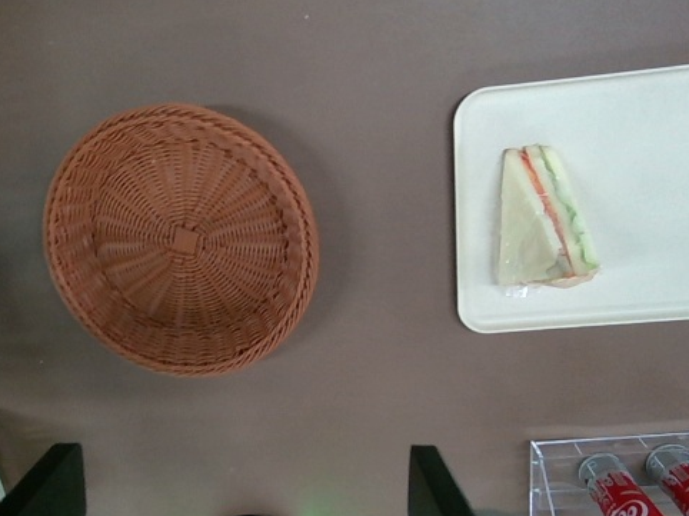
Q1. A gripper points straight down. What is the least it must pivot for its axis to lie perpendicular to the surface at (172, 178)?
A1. 1°

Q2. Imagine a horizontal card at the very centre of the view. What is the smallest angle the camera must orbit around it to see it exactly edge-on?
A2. 73°

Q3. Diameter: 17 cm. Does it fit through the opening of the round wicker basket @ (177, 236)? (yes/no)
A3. yes

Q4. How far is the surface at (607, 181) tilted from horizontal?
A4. 0°

